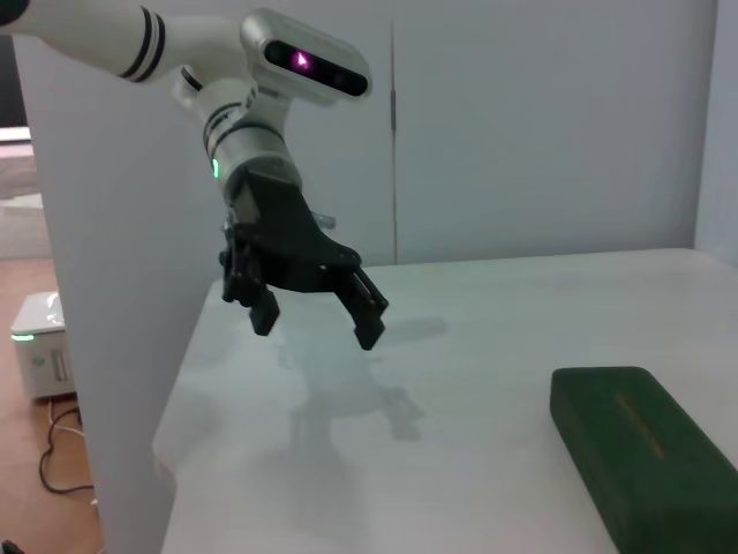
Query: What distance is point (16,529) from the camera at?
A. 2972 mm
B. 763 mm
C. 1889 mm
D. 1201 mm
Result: D. 1201 mm
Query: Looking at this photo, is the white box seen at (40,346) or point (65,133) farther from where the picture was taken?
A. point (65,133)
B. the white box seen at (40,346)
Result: B. the white box seen at (40,346)
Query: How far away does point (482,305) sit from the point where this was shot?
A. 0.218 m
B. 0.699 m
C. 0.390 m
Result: B. 0.699 m
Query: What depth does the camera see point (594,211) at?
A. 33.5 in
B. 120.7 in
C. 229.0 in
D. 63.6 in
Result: A. 33.5 in
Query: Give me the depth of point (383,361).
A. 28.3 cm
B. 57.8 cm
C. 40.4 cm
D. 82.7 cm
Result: B. 57.8 cm
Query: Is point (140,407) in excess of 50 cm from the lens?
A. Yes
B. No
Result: A. Yes
